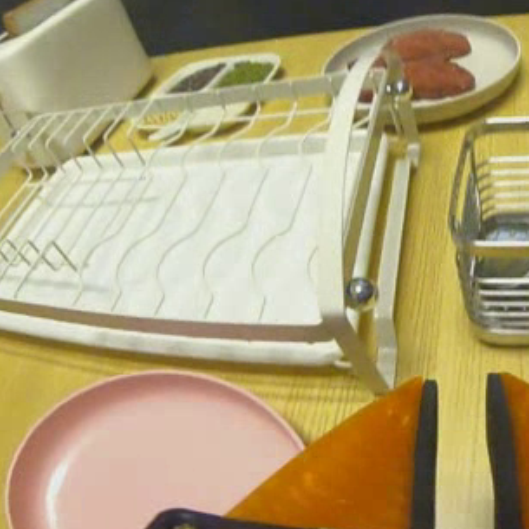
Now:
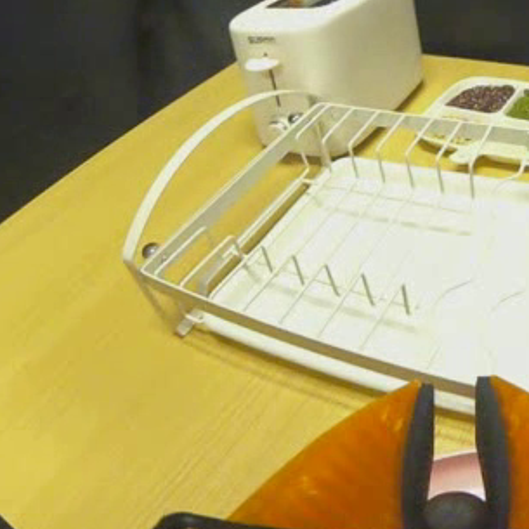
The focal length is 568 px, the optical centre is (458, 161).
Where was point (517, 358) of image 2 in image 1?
[184, 292]
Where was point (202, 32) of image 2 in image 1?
out of view
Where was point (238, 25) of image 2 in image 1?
out of view
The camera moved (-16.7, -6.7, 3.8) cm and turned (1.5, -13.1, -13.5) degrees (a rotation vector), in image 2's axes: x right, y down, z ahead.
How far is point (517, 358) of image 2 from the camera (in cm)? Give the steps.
Same point in image 1: (184, 292)
Lens distortion: too large to triangulate
Depth ≈ 34.2 cm
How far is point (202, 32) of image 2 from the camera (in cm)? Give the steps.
Same point in image 1: out of view, so can't triangulate
Depth ≈ 95.8 cm
